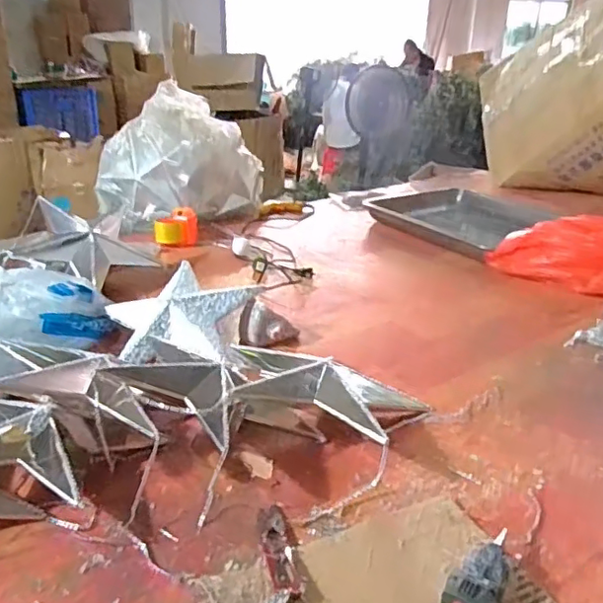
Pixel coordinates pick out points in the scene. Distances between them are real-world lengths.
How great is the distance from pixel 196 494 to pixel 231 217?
44.04 inches

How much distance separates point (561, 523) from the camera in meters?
0.57

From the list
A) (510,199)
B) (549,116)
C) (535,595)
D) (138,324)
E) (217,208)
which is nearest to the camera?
(535,595)

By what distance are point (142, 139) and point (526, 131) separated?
1.13 metres

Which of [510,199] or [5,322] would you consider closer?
[5,322]

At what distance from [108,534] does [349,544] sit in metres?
0.23

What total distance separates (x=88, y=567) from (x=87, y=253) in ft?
2.20

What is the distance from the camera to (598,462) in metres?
0.66

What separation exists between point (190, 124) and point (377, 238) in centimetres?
53.0

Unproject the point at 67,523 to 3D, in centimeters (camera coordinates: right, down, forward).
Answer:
(-23.2, 21.9, 56.0)

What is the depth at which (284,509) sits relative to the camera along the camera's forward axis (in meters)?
0.58

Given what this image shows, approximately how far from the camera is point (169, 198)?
1.49 meters

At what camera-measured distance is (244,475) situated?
627 mm

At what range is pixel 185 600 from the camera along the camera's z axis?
18.91 inches

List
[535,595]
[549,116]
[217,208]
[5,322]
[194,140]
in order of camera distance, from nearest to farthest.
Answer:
[535,595]
[5,322]
[194,140]
[217,208]
[549,116]

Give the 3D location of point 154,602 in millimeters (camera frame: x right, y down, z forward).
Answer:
(-124, 252, 480)

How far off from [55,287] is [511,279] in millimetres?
830

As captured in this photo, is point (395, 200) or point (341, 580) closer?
point (341, 580)

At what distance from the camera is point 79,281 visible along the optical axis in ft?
3.17

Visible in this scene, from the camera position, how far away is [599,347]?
2.884 feet

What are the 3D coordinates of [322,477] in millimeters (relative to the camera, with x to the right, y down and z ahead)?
(20, 188, 628)

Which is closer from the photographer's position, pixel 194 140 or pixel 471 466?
pixel 471 466

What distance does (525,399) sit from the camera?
0.77 metres
